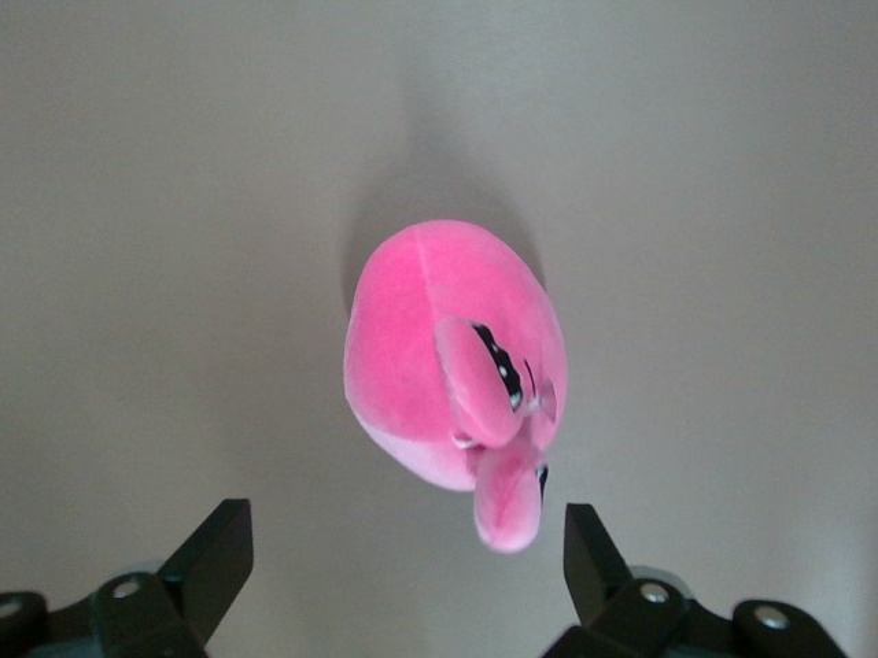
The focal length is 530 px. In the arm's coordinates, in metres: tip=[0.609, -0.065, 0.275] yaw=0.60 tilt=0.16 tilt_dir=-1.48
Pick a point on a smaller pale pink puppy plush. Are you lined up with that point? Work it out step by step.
Smaller pale pink puppy plush: pixel (456, 362)
Going straight down, the gripper lands at: (439, 411)
Error right in the image ≈ 0.010 m
Error up in the image ≈ 0.032 m
Image right, in the arm's axes = (cos(yaw), sin(yaw)) = (cos(0.60), sin(0.60)) = (0.825, 0.565)
Image up, in the arm's axes = (-sin(yaw), cos(yaw)) = (-0.565, 0.825)
Move = error right × image right + error up × image up = 0.010 × (0.825, 0.565) + 0.032 × (-0.565, 0.825) = (-0.010, 0.032) m
Target = tip + move = (0.609, -0.065) + (-0.010, 0.032) = (0.599, -0.033) m
Distance to move = √((-0.010)² + 0.032²) = 0.034 m
Lined up (within 0.02 m)? 0.034 ≥ 0.02, so no
